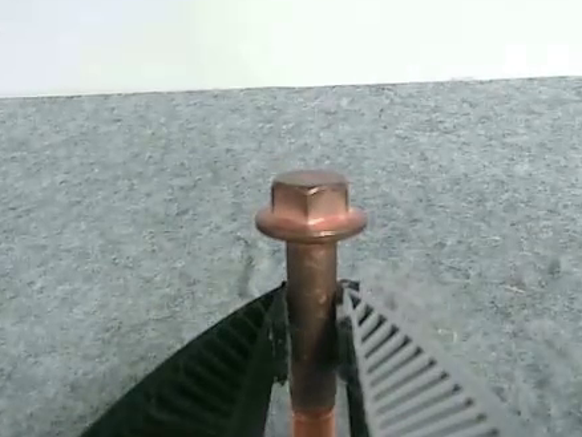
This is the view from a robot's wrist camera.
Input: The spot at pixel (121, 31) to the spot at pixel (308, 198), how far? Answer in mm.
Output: Around 376 millimetres.
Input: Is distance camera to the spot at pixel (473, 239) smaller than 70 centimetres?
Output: yes
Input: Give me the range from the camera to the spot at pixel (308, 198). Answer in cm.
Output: The depth is 11.8 centimetres.
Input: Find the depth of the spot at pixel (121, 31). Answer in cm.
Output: About 44.5 centimetres from the camera.
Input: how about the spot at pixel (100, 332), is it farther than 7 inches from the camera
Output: yes
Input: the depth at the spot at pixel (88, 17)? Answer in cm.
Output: I'd estimate 44.3 centimetres.
